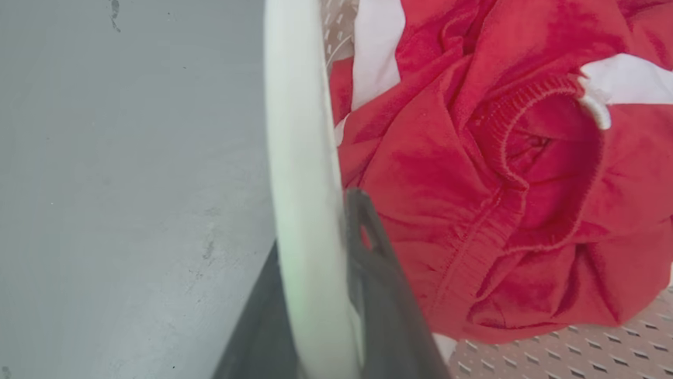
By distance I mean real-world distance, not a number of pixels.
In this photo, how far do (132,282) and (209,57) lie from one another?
10.38 inches

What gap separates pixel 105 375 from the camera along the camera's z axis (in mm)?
418

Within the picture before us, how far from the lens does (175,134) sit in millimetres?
426

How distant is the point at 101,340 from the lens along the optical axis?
41.7 cm

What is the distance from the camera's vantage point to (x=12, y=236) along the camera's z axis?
0.410 meters

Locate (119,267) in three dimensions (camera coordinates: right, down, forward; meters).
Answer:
(-0.236, 0.085, 0.419)

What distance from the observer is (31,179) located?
412 mm

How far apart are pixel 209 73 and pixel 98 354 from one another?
332 mm

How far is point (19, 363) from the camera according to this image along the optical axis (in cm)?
41.1

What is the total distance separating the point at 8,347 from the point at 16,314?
0.125 ft

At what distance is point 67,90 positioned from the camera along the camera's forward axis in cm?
41.4

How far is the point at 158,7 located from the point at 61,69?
12.7 centimetres

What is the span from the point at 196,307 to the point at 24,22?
36.9cm

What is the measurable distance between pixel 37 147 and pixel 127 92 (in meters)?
0.114

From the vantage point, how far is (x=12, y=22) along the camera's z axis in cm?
40.7

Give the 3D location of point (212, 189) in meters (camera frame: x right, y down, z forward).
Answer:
(-0.138, 0.000, 0.429)

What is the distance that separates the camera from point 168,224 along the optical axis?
424mm

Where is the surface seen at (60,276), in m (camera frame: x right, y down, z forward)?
(-0.300, 0.094, 0.414)
